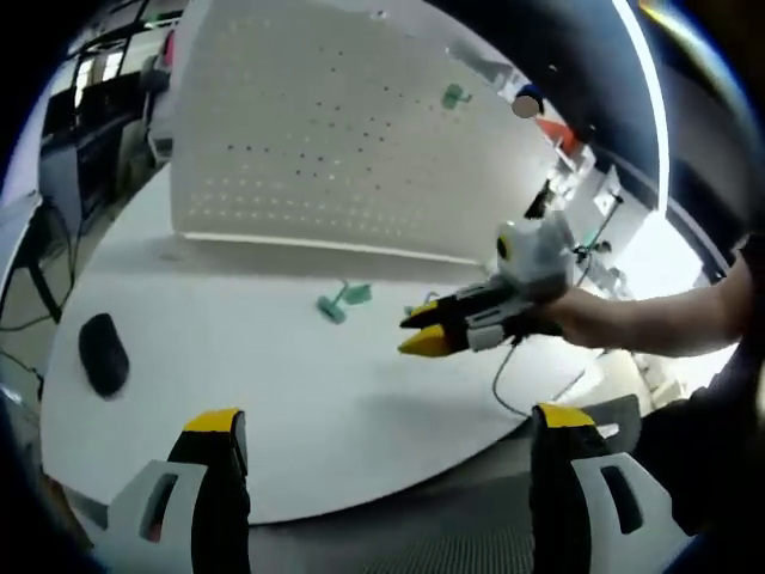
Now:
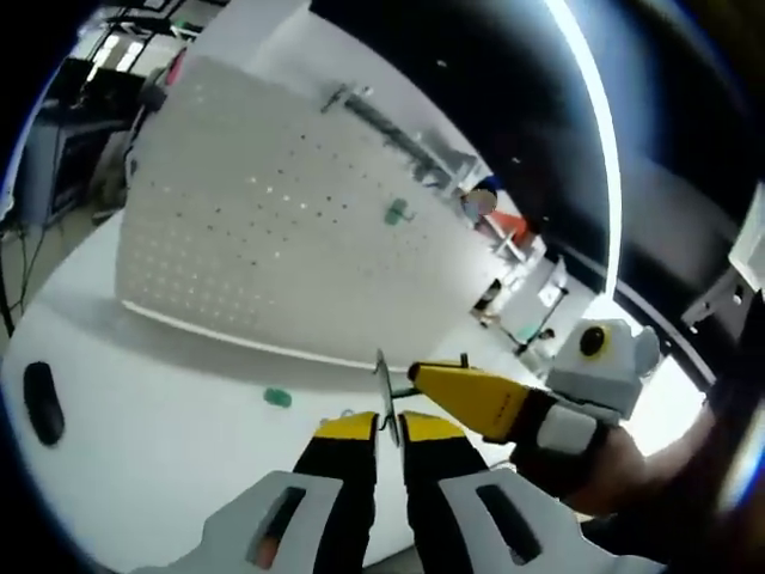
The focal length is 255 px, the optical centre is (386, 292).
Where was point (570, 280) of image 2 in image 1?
[624, 191]
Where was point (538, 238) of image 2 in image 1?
[587, 147]
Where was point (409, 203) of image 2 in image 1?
[464, 88]
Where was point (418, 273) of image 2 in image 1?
[481, 157]
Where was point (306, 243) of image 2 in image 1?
[369, 132]
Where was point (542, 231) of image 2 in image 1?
[589, 140]
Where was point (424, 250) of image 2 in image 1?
[484, 134]
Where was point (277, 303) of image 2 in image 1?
[347, 197]
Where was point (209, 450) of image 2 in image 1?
[291, 352]
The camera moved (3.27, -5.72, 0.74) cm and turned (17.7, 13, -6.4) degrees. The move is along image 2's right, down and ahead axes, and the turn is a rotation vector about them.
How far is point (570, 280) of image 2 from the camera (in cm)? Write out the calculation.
Same point in image 1: (624, 191)
Lens distortion: too large to triangulate
Depth ≈ 463.2 cm
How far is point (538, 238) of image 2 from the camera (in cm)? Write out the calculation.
Same point in image 1: (587, 147)
Lens distortion: too large to triangulate
Depth ≈ 430.7 cm
